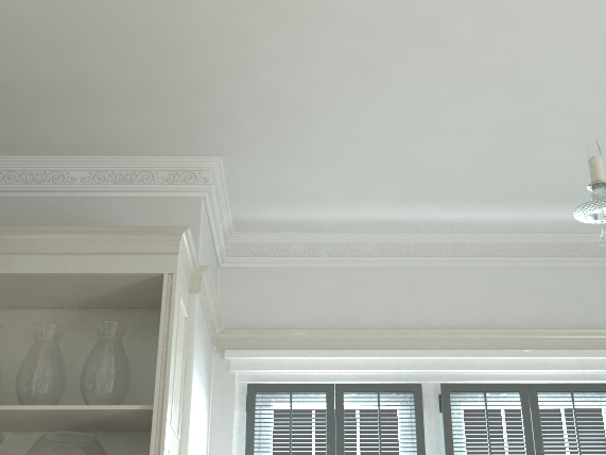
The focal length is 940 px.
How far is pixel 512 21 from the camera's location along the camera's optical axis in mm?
3381

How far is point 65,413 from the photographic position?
11.6 feet

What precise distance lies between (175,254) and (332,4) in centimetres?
115

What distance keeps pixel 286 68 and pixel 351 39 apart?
0.31 m

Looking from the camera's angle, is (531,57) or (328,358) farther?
(328,358)

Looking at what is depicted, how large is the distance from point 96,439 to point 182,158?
1.32 meters

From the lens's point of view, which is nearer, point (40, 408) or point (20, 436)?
point (40, 408)

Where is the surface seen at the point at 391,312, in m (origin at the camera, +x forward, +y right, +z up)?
(4.87, 0.46, -0.43)

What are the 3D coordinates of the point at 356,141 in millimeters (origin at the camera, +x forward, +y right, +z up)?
(4152, 235, 379)

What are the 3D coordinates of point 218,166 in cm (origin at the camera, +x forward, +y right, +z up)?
(430, -39, 28)

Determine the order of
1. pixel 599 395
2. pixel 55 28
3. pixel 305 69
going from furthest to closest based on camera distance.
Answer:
pixel 599 395 → pixel 305 69 → pixel 55 28

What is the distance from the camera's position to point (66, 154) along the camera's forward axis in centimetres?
426

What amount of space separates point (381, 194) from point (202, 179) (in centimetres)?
90

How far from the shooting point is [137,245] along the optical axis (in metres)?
3.72

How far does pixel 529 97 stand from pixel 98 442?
7.12 feet

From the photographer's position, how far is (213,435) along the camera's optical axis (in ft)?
15.1

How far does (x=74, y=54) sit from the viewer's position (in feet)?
11.7

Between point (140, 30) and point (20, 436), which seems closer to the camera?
point (140, 30)

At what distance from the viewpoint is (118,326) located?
148 inches

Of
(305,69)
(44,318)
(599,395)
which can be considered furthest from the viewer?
(599,395)

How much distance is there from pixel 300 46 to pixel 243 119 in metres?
0.57

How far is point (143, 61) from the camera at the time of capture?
361 cm

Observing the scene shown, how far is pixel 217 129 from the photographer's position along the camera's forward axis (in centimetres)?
406
